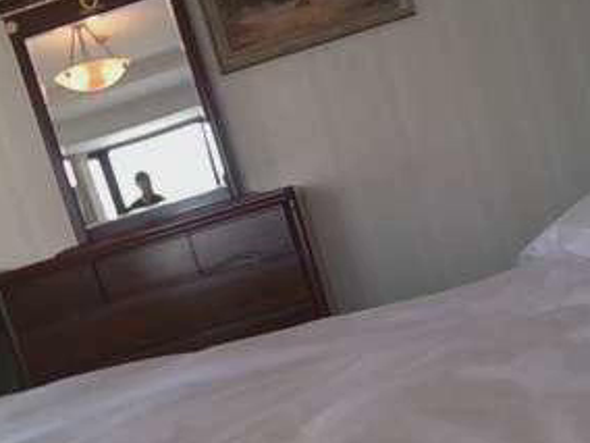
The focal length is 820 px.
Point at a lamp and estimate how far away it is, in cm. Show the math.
Location: (88, 71)
Edge pixels: (69, 54), (124, 73)
Size in pixels = sqrt((124 - 69)**2 + (73 - 54)**2) = 58 px
True size ~ 22.5 cm
Distance from the camera = focal length * true size / size in pixels = 820 * 22.5 / 58 = 318.1 cm
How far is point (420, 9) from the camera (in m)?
3.143
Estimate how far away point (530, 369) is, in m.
0.655
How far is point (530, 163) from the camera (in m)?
3.227
